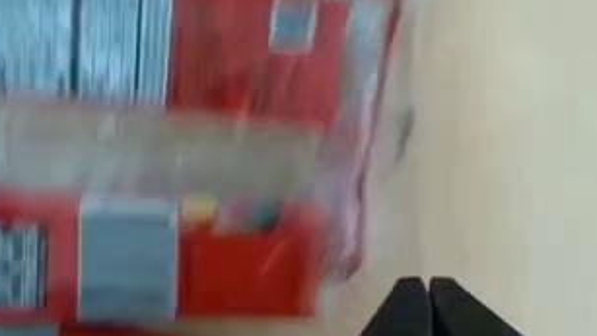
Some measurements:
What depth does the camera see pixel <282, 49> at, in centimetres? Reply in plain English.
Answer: Pixel <282, 49> lies at roughly 19 cm from the camera.
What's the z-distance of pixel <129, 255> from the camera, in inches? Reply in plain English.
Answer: From the viewpoint of this photo, pixel <129, 255> is 8 in away.
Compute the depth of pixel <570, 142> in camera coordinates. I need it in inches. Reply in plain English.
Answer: Looking through the camera, pixel <570, 142> is about 9 in away.
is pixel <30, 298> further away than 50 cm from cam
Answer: no
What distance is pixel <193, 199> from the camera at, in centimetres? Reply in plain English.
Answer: Pixel <193, 199> is at a depth of 20 cm.
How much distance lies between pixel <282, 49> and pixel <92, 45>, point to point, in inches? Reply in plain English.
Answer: The distance separating pixel <282, 49> and pixel <92, 45> is roughly 2 in.
